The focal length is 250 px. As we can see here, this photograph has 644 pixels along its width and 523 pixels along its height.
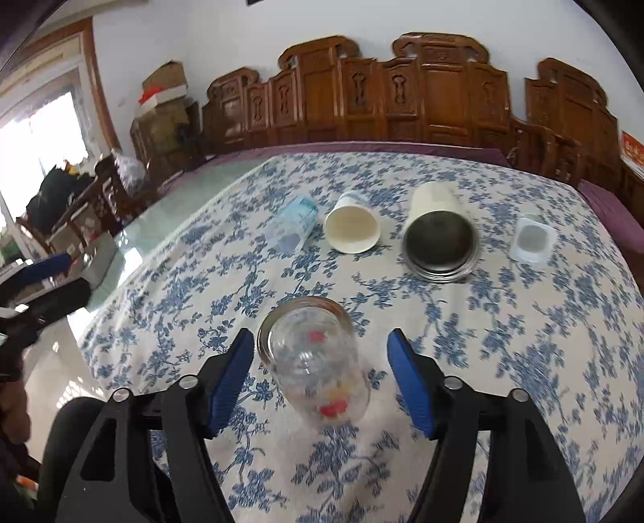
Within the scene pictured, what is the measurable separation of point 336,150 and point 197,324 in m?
1.083

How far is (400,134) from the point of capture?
1111mm

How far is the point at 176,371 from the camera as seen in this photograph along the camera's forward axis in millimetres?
234

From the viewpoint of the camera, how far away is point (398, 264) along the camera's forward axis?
302 millimetres

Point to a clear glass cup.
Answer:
[318, 366]

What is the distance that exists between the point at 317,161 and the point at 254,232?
0.350m

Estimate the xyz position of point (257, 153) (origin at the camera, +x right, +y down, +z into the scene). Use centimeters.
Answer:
(-39.5, -73.7, 139.4)

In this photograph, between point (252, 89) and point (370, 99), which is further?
point (252, 89)

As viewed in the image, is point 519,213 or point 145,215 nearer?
point 519,213

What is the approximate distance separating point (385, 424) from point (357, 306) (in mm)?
131

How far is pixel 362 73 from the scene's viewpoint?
1.017 metres

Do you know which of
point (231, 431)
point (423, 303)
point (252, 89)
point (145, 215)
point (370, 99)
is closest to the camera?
point (231, 431)

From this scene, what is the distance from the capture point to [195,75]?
4.547ft

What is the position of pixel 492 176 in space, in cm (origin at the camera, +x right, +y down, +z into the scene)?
(41.9, -23.2, 46.5)

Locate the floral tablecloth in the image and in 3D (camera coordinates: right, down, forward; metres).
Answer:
[523,322], at (0.224, 0.056, 0.200)

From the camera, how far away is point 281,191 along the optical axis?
1.778 ft

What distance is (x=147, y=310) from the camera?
0.318 meters

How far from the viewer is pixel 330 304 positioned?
0.141m

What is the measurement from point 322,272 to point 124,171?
1874mm
